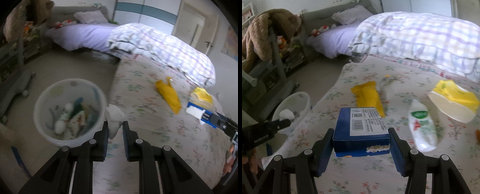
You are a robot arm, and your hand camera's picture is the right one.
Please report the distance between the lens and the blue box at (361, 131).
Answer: 9.8 cm
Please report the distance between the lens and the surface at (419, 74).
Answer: 26.0 cm
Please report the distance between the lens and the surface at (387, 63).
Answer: 33.0 cm
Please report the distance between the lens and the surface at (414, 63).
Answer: 29.2 cm
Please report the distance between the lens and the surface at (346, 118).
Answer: 12.2 cm
